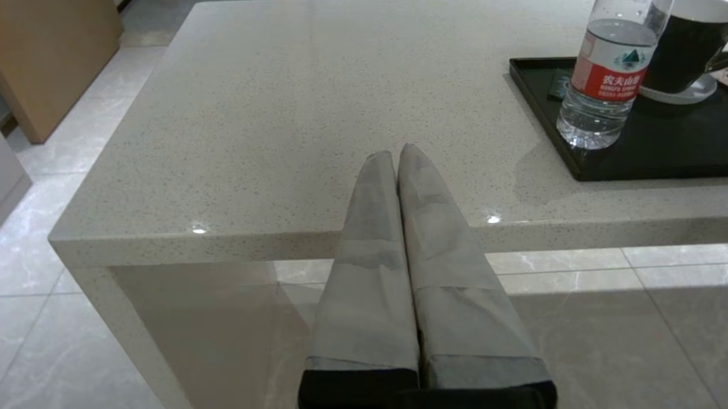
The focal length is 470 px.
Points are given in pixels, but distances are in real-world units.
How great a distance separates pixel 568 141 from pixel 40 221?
189.8 cm

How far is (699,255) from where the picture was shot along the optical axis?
1567mm

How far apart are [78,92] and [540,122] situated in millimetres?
2646

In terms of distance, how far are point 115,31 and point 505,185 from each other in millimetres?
3260

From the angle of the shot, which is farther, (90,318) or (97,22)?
(97,22)

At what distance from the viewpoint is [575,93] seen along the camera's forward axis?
0.48 meters

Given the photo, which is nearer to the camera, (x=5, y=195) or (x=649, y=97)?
(x=649, y=97)

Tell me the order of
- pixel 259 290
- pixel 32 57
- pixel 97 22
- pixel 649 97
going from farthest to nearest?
1. pixel 97 22
2. pixel 32 57
3. pixel 259 290
4. pixel 649 97

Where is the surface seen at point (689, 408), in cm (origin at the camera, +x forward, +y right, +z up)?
(121.2, 83.7, -52.4)

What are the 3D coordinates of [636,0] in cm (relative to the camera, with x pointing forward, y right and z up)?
(41.2, 24.4, 18.2)

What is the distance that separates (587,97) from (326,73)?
1.124 feet

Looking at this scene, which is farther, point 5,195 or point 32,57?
point 32,57

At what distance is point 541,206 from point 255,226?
27.2cm

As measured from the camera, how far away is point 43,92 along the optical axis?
2142 millimetres

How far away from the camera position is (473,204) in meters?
0.45

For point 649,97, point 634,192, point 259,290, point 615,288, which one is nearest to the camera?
point 634,192

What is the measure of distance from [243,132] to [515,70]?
369 mm

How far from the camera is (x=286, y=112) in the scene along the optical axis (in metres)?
0.58

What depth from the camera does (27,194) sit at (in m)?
1.85

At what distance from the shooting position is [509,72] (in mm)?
650

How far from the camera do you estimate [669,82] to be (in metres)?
0.58

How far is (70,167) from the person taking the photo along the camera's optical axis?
6.584 ft

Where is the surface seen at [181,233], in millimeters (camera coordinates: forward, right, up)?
(421, -165, -26)
